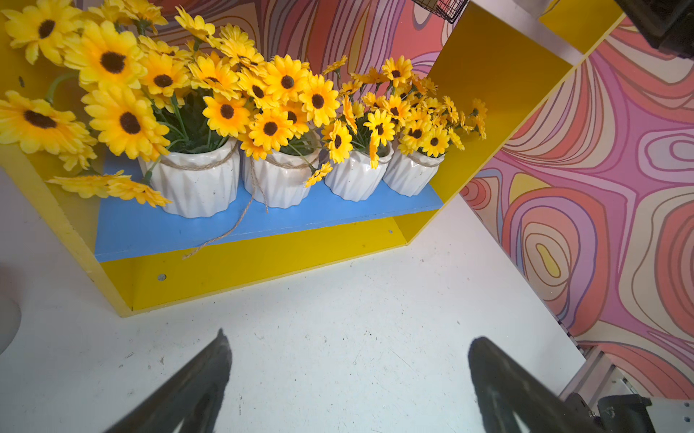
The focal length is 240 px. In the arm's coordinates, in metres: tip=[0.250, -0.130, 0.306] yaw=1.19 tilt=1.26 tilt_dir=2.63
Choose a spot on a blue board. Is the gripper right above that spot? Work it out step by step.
Blue board: pixel (138, 230)
Spot straight below the gripper: (255, 425)
Gap right in the picture ~ -0.160 m
Gap up in the picture ~ 0.125 m
Picture right, in the arm's axes = (cos(yaw), sin(yaw)) = (cos(1.19), sin(1.19)) = (0.372, 0.928)
Picture up, in the arm's axes = (-sin(yaw), cos(yaw)) = (-0.928, 0.372)
Move = gap right * picture right + gap up * picture up = -0.160 * (0.372, 0.928) + 0.125 * (-0.928, 0.372) = (-0.176, -0.102) m
Target = tip + move = (0.250, -0.130) + (-0.176, -0.102) = (0.074, -0.232) m
Length of the move = sqrt((-0.176)**2 + (-0.102)**2) = 0.203 m
Lined up (within 0.02 m)? 0.203 >= 0.02, so no
